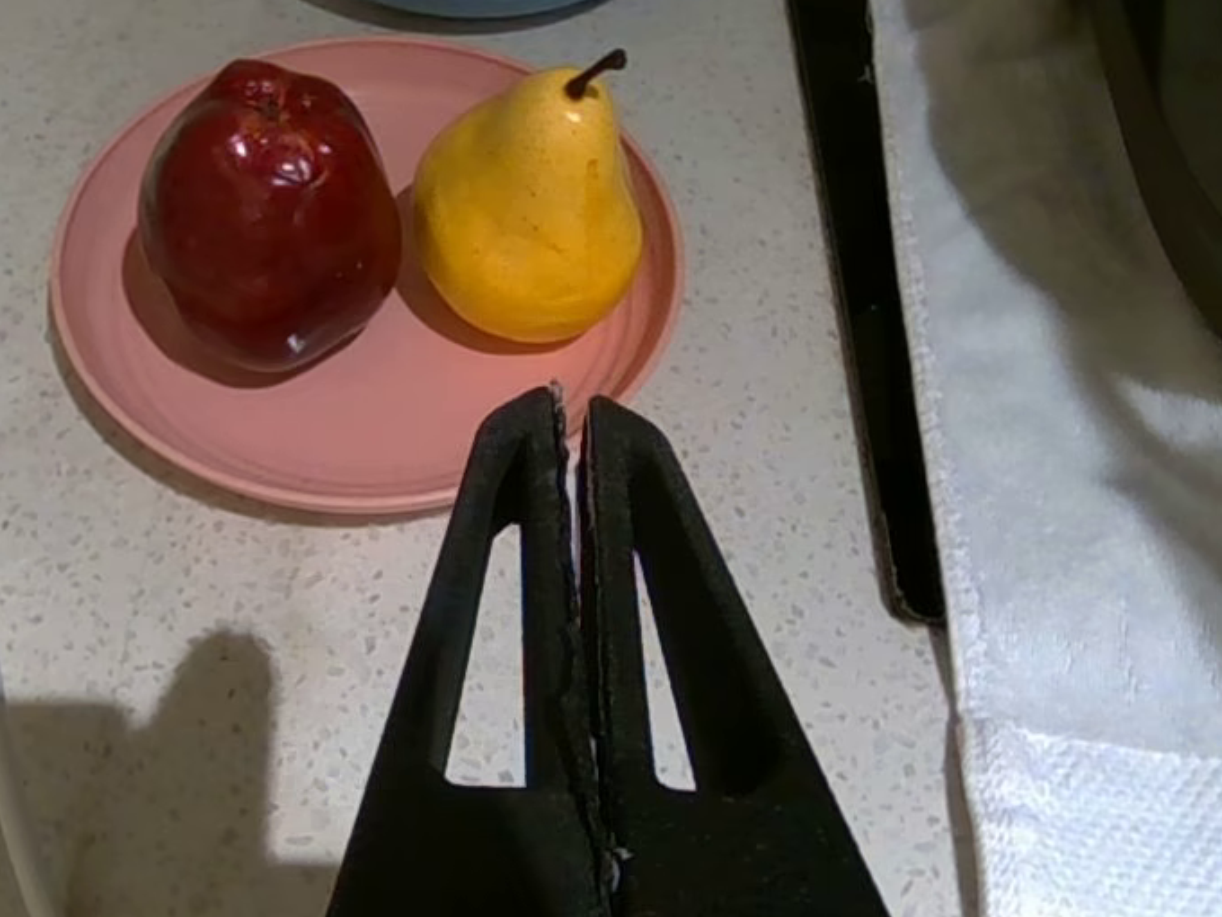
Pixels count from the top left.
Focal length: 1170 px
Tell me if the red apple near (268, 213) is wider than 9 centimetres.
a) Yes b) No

b)

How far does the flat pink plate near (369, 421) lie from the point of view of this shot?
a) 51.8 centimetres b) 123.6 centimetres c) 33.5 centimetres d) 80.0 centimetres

c)

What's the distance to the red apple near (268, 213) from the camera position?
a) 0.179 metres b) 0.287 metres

b)

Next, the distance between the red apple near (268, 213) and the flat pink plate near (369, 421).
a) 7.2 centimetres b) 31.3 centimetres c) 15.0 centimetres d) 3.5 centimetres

a)

